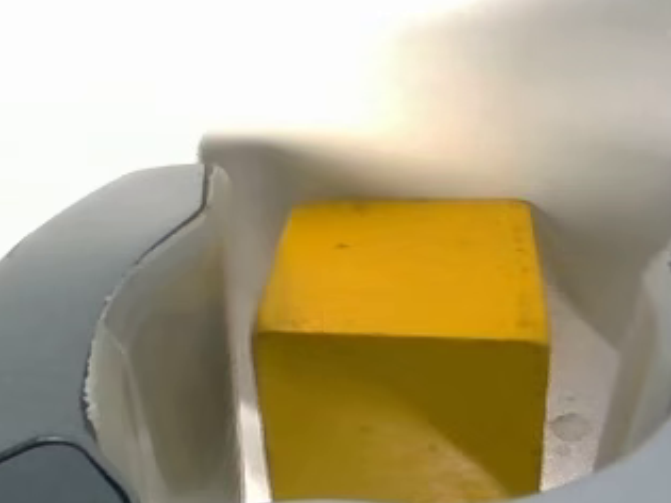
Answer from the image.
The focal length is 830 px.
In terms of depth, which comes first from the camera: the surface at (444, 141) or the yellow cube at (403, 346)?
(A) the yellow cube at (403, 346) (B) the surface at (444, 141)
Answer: A
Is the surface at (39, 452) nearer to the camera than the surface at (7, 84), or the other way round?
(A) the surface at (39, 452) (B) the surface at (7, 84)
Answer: A
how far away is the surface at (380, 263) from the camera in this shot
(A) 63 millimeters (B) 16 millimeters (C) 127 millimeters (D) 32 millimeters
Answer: C
